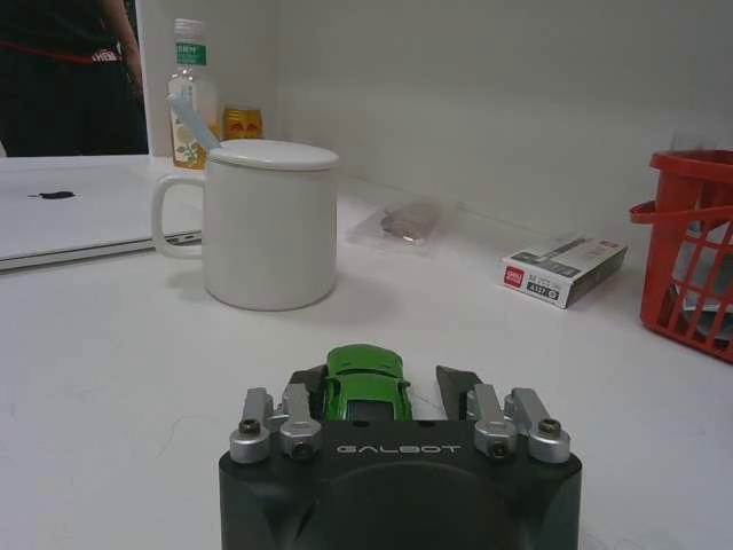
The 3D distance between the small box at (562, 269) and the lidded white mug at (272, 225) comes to 223 millimetres.
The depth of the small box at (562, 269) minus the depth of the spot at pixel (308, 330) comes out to 74 millimetres.
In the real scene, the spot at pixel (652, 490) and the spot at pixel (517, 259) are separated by 206 millimetres, point to point.
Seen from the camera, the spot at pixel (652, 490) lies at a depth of 178 millimetres.
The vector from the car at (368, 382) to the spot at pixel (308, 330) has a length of 82 millimetres.
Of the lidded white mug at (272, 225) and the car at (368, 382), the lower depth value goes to the car.
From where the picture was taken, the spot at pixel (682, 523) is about 165 millimetres away.
